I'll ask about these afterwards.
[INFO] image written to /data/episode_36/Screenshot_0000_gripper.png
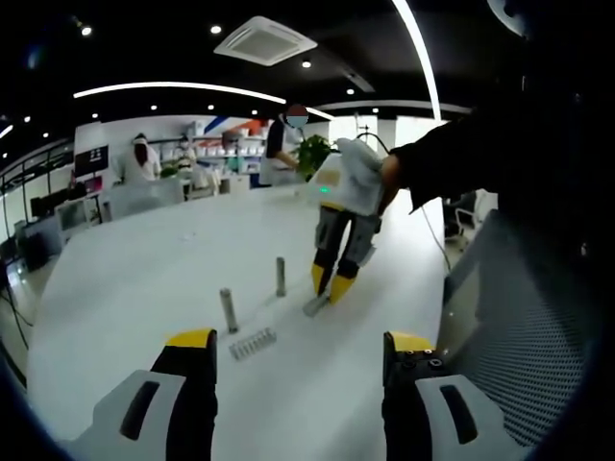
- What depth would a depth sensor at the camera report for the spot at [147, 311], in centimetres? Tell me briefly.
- Depth: 21.7 cm.
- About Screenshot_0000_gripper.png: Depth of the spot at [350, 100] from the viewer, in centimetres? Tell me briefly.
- Estimated at 394.4 cm.
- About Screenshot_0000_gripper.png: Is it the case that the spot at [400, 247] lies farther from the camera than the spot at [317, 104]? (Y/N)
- N.
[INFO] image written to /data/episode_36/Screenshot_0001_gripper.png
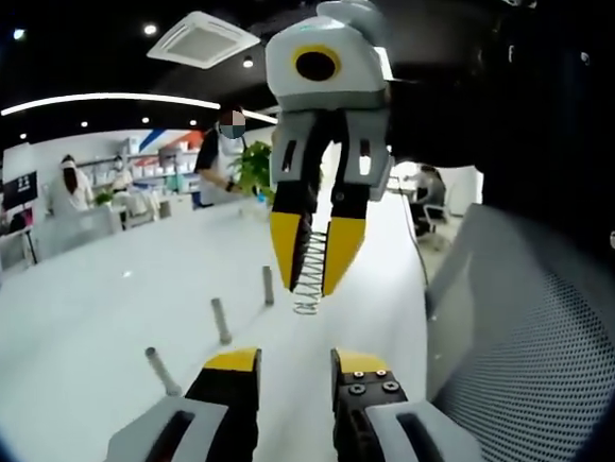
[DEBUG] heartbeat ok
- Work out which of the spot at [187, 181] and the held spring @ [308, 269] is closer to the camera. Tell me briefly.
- Looks like the held spring @ [308, 269].
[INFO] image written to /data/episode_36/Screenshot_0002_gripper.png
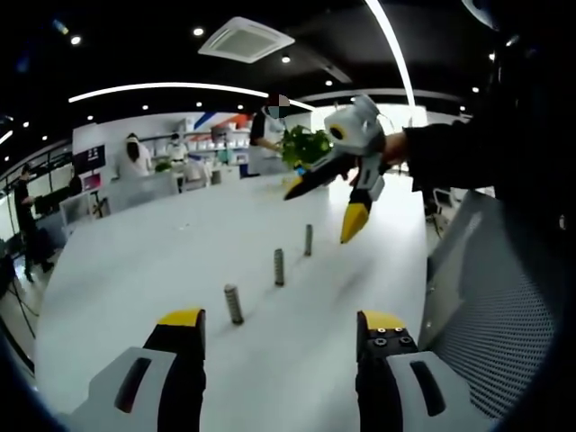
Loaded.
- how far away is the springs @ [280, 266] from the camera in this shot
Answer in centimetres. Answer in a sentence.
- It's roughly 26.3 cm from the lens.
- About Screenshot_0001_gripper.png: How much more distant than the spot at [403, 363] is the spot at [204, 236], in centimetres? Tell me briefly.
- 51.2 cm.
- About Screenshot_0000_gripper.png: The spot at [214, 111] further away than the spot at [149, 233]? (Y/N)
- Y.
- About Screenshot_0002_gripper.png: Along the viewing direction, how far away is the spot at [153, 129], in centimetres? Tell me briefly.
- Estimated at 341.7 cm.
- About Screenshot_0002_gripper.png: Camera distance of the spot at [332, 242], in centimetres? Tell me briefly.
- About 40.1 cm.
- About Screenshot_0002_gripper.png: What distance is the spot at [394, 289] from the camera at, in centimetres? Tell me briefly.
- Roughly 24.4 cm from the viewpoint.
